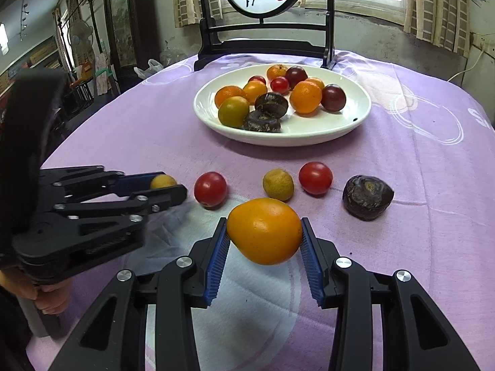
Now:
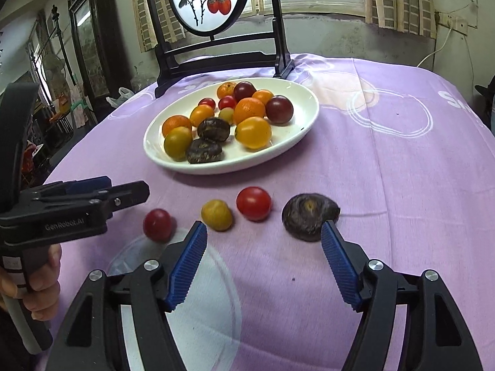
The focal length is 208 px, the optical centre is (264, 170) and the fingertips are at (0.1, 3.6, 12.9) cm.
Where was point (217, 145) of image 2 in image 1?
[276, 119]
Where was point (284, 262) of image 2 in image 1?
[342, 236]
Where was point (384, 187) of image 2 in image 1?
[423, 182]
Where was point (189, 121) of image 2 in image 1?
[244, 93]
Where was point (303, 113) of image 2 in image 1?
[355, 105]
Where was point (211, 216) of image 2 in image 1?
[277, 183]
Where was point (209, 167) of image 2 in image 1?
[270, 138]
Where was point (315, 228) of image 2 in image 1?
[375, 206]
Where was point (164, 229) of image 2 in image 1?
[219, 194]
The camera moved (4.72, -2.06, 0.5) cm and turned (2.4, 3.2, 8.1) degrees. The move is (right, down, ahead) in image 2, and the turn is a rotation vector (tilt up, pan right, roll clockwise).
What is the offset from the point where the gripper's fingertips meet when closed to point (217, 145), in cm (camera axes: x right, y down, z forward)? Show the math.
In image 1: (276, 119)
Lens distortion: small
Corrected for the turn = (276, 119) rotated by (-2.4, -3.2, -8.1) degrees = (258, 128)
Parallax in x = 258 − 217 = 41 px
Pixels from centre = 258 − 264 = -6 px
Depth = (focal length × move right − pixels from centre × move ahead) / parallax = (208 × 4.72 − (-6) × 0.5) / 41 = (981.76 − (-3)) / 41 = 984.76 / 41 = 24.0 cm
Right of the camera ≈ -5.6 cm
Down from the camera ≈ -3.0 cm
From the fingertips = (right, down, depth) − fingertips = (-5.6, -3.0, 24.0) − (0.1, 3.6, 12.9) = (-5.7, -6.6, 11.1) cm
Would closing now pinch that exact spot? no
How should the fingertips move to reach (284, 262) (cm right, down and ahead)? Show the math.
In image 1: (342, 236)
Lens distortion: too large to triangulate
Depth by eye ≈ 15.2 cm
Right of the camera ≈ 1.5 cm
Down from the camera ≈ 7.2 cm
From the fingertips = (right, down, depth) − fingertips = (1.5, 7.2, 15.2) − (0.1, 3.6, 12.9) = (1.4, 3.6, 2.3) cm
Would closing now pinch that exact spot? no
